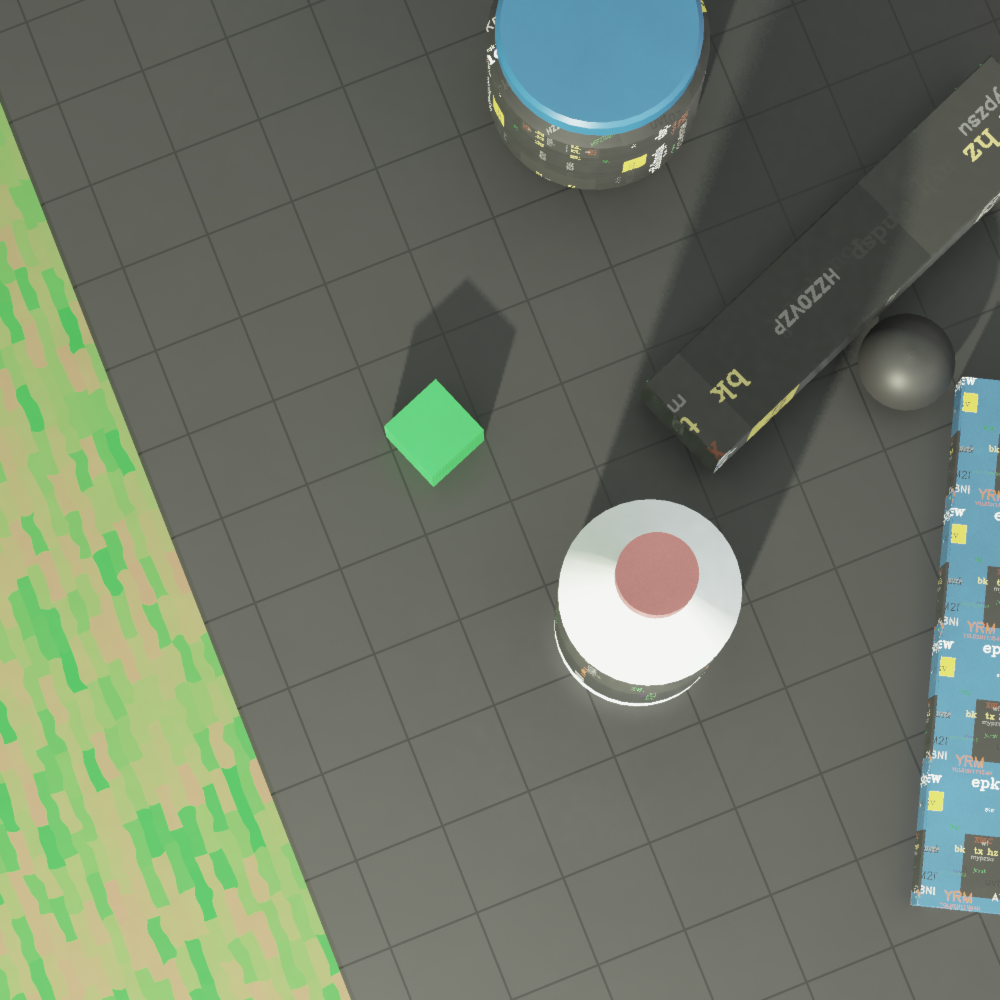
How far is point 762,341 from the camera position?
134.8cm

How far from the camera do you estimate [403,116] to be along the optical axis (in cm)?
140.0

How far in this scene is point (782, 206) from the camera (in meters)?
1.394

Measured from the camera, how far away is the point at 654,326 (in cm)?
138.8

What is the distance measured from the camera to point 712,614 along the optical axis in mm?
1224

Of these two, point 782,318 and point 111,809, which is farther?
point 111,809

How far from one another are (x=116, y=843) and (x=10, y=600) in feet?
0.592

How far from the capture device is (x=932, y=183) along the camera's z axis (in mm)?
1356

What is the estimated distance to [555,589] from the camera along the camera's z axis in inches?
54.07

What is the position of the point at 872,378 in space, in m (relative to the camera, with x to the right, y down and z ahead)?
(0.152, -0.050, 1.355)

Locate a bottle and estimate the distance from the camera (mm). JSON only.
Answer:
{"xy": [645, 601], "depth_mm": 1185}

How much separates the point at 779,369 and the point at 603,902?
0.229 metres

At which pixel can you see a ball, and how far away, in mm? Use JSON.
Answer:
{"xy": [906, 361], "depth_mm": 1346}

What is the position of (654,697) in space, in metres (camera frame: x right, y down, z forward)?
(0.062, 0.079, 1.323)

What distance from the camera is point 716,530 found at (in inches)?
48.96

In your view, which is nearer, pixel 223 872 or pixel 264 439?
pixel 264 439

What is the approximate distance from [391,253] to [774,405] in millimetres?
176

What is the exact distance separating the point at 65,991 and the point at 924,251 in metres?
1.076
